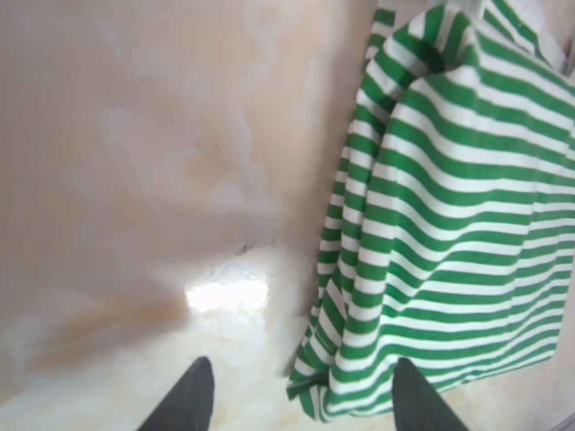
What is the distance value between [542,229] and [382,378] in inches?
4.75

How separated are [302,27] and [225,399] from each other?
0.135 m

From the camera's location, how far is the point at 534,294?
0.169m

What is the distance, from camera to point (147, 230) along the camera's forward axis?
0.096m

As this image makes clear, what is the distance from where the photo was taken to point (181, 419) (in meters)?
0.074

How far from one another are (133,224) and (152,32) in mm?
51

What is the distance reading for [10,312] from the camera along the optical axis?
3.38 inches

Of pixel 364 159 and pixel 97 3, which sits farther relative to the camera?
pixel 364 159

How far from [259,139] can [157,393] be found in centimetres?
9.1

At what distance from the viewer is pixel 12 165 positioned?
0.254ft

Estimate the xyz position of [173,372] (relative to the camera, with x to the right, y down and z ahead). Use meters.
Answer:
(-0.040, 0.052, 0.112)

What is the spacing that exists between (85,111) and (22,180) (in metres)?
0.022

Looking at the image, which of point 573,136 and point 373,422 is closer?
point 573,136

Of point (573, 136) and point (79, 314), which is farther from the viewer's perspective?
point (573, 136)

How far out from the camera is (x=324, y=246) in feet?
0.415

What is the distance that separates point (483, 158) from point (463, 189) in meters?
0.013

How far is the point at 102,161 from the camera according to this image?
0.086 metres

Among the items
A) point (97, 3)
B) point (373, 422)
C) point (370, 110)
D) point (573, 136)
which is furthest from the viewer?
point (373, 422)

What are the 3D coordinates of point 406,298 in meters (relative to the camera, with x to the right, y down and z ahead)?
(0.046, 0.030, 0.117)

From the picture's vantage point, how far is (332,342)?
12.0 cm

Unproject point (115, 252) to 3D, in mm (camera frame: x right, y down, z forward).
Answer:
(-51, 10, 93)

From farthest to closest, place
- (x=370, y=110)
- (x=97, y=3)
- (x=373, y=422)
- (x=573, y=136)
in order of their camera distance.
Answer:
1. (x=373, y=422)
2. (x=573, y=136)
3. (x=370, y=110)
4. (x=97, y=3)

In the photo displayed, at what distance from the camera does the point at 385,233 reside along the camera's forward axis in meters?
0.098
